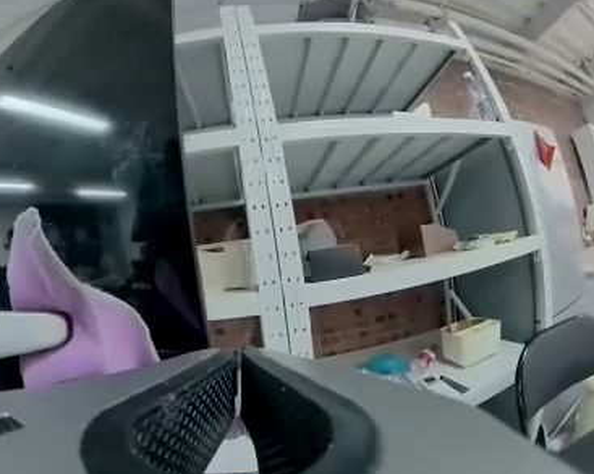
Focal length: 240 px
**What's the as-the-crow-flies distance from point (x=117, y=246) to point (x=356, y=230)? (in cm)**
About 130.0 centimetres

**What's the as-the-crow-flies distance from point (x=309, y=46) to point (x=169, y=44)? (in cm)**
About 79.6 centimetres

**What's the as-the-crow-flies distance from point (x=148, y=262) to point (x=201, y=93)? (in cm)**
About 100.2 centimetres

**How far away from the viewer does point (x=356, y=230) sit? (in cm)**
About 140.9 centimetres

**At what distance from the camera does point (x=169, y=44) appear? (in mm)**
About 238 millimetres

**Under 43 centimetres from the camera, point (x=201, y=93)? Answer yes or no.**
No

